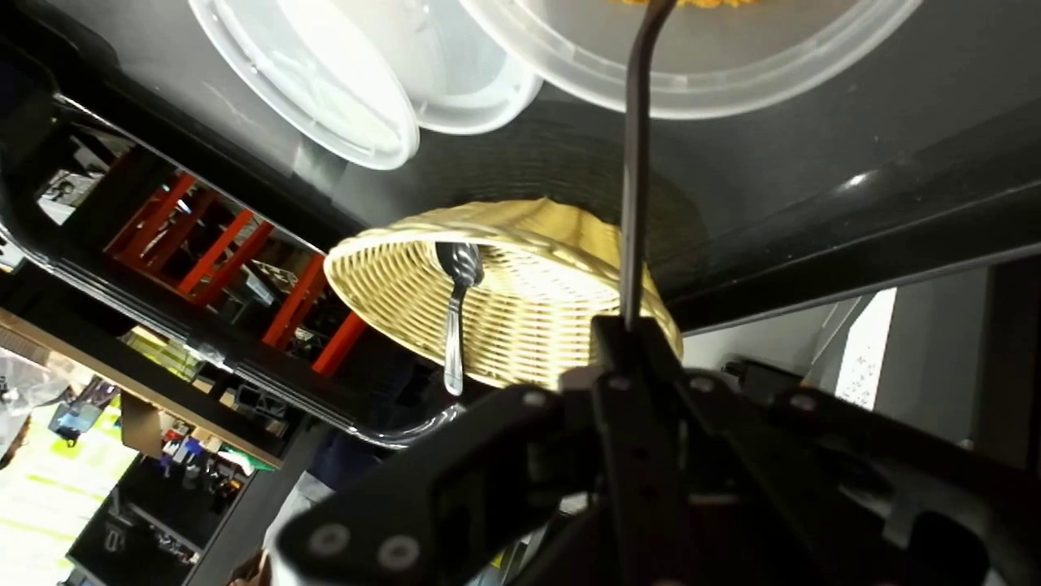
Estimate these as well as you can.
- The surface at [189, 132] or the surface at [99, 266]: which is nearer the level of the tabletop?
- The surface at [189, 132]
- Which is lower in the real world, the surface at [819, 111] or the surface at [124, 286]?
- The surface at [819, 111]
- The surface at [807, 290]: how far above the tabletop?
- Approximately 0.8 inches
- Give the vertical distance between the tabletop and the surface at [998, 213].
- Approximately 0.6 inches
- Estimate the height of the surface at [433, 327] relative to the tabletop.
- Approximately 1.2 inches
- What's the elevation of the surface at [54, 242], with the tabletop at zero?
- Approximately 3.6 inches
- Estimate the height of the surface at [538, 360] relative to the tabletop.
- Approximately 1.0 inches
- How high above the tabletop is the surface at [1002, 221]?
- Approximately 0.7 inches
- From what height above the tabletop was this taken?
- Approximately 7.1 inches
